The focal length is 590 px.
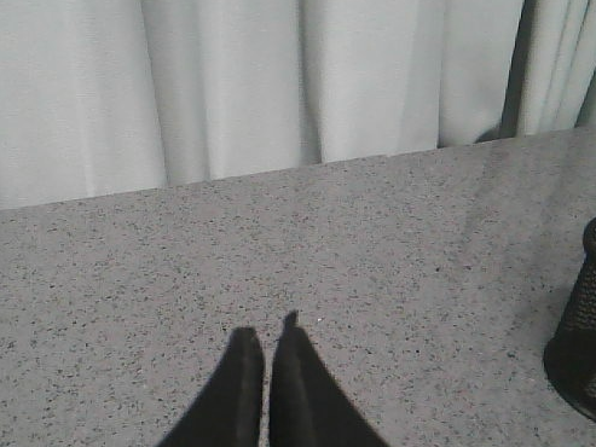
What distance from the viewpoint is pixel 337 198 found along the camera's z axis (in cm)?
53.2

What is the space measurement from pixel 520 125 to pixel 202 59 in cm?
37.7

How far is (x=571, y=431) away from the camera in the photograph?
0.345 m

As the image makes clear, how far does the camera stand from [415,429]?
34.0 centimetres

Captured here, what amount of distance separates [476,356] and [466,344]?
0.010 metres

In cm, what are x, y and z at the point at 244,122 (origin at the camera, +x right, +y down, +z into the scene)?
(-4.7, -9.0, 52.6)

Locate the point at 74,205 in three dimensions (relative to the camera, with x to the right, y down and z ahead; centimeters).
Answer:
(-18.9, -1.5, 49.6)

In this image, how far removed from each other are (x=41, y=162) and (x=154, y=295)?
6.73 inches

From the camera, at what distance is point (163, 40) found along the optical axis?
1.569 ft

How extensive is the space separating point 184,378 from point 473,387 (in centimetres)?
17.2

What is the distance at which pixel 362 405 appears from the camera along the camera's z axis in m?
0.351

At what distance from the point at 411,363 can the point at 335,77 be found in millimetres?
273

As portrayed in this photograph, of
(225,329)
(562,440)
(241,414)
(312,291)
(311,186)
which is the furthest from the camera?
(311,186)

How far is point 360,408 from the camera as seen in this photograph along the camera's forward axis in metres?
0.349

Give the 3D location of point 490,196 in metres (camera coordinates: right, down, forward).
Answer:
(0.174, -0.025, 0.550)

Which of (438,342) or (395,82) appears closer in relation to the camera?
(438,342)

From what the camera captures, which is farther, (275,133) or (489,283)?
(275,133)

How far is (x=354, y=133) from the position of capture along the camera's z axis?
57.6 cm

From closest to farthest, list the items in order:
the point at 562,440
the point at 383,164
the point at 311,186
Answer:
the point at 562,440 < the point at 311,186 < the point at 383,164

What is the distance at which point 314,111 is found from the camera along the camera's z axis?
0.565 m

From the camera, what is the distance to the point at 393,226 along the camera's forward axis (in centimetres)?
50.1

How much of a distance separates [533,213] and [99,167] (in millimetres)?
374

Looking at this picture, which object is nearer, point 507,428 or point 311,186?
point 507,428
